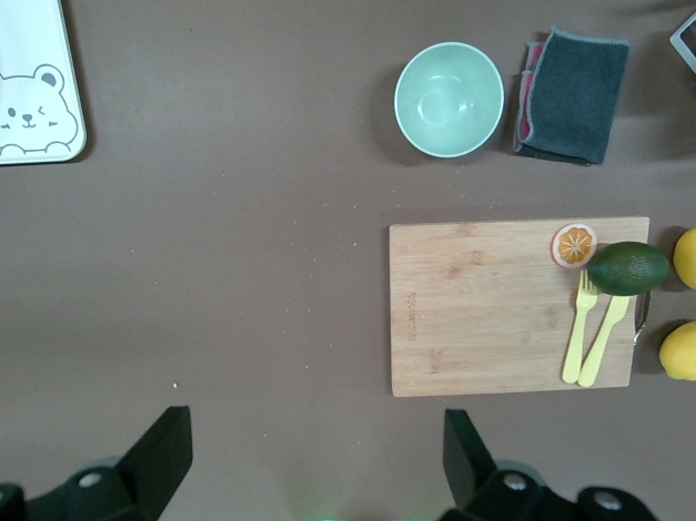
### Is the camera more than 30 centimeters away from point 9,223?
yes

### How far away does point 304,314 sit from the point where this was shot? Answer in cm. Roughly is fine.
58 centimeters

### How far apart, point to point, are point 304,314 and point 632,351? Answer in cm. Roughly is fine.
45 centimeters

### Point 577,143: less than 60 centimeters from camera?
yes

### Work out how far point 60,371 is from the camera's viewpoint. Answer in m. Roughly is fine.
0.60 meters

